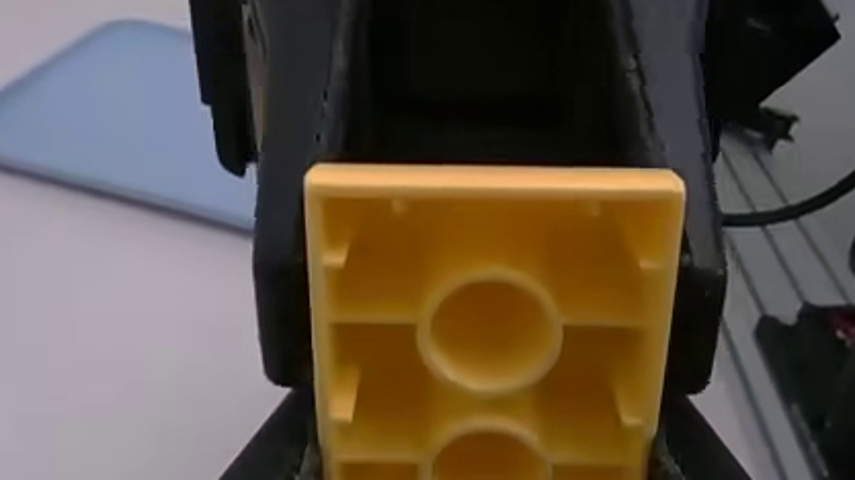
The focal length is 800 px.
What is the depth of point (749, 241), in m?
0.647
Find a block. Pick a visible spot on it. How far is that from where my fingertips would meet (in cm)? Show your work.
Where the fingertips would meet: pixel (464, 417), depth ~ 9.5 cm
Block: pixel (486, 398), depth ~ 6.9 cm
Ahead = object depth - fingertip depth = 6.9 - 9.5 = -2.6 cm
Right of the fingertips ~ 0.2 cm
Down from the fingertips ~ -1.1 cm
Straight-line distance = sqrt(ahead**2 + right**2 + down**2) = sqrt((-2.6)**2 + 0.2**2 + (-1.1)**2) = 2.8 cm
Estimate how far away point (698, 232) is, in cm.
7.4
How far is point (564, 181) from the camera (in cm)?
6.4
